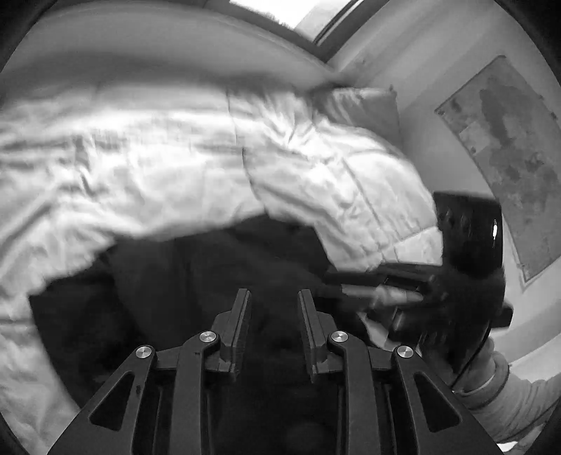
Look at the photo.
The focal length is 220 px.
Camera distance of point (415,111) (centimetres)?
About 72.0 cm
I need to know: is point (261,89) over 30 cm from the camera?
Yes
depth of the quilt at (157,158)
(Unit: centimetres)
About 33.8 cm
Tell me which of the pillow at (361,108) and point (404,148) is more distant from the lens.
Point (404,148)
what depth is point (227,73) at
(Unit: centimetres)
About 54.0 cm
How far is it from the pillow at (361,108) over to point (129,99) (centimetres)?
About 76.3 cm
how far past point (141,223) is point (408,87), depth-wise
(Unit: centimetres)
About 36.7 cm
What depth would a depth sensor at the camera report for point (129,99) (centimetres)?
About 33.5 cm
